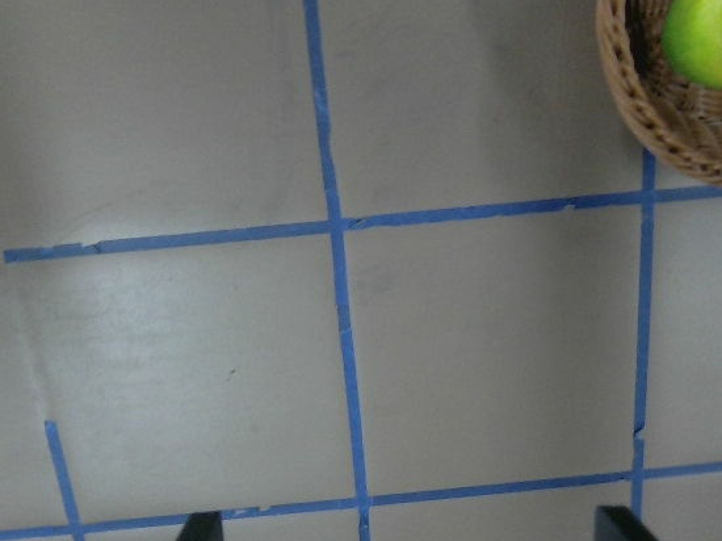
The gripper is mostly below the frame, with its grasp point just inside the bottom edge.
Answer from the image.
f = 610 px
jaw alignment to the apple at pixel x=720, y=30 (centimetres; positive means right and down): [20.1, -19.6]
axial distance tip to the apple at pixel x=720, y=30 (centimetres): 22.3
